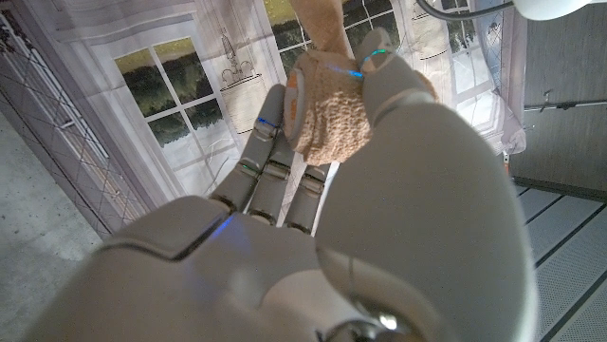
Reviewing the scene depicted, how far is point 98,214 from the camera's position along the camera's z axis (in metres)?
0.493

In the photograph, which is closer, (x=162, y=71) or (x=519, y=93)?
(x=162, y=71)

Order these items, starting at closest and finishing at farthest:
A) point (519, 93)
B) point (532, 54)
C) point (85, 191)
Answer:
point (85, 191), point (519, 93), point (532, 54)

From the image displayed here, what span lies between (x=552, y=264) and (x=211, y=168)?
186.7cm

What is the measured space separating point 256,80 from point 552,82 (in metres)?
2.144

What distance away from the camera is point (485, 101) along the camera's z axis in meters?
0.763

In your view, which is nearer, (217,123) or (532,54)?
(217,123)

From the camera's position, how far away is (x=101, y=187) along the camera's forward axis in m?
0.484

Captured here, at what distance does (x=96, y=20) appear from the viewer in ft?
1.415

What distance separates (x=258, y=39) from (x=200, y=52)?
0.466ft

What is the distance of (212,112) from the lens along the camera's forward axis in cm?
54.2

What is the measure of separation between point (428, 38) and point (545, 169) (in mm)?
1948

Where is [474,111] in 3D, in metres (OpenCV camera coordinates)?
(0.607, -0.224, 0.763)

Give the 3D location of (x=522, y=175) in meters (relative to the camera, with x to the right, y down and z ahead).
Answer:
(1.920, -0.027, 1.881)

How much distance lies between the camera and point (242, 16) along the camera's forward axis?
1.674ft

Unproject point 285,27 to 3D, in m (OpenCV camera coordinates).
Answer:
(-0.055, -0.361, 0.543)

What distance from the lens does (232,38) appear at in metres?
0.515

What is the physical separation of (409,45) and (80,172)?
2.903 feet

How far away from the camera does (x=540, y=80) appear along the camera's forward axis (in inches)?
60.65

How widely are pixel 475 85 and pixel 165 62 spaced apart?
0.943 m

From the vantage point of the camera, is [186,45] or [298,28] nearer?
[186,45]

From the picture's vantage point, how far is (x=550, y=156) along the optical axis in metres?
1.668

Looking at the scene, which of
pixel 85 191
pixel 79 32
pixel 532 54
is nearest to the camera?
pixel 79 32
